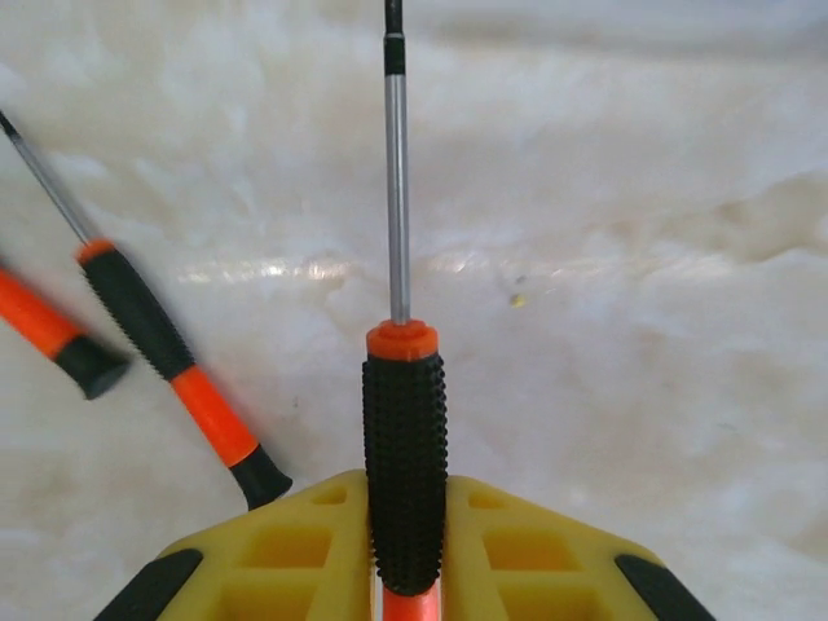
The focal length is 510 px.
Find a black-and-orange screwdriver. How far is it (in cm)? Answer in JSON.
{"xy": [404, 387], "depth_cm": 7.8}
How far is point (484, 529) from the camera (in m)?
0.07
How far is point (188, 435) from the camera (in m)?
0.17
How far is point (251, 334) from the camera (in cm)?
16.2
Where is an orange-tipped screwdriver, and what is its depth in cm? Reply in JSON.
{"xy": [124, 294], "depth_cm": 14.8}
